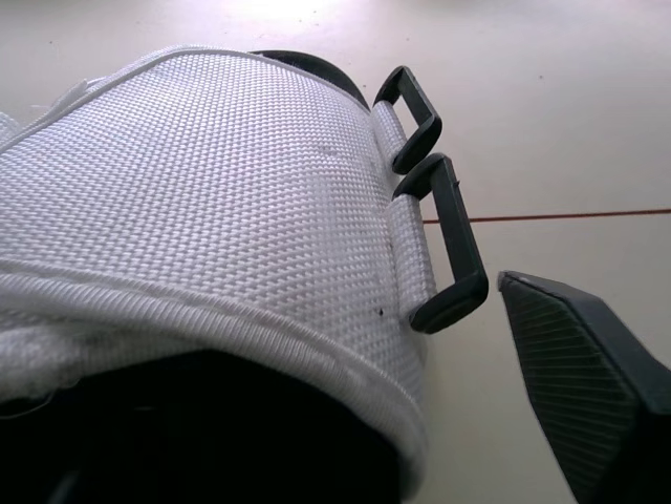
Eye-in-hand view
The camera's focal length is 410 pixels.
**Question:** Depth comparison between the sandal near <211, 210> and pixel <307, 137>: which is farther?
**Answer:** pixel <307, 137>

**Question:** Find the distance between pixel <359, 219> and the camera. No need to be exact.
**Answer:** 94 mm

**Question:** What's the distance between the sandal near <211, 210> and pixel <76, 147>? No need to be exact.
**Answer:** 36 mm

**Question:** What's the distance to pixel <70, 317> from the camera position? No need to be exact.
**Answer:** 66 mm

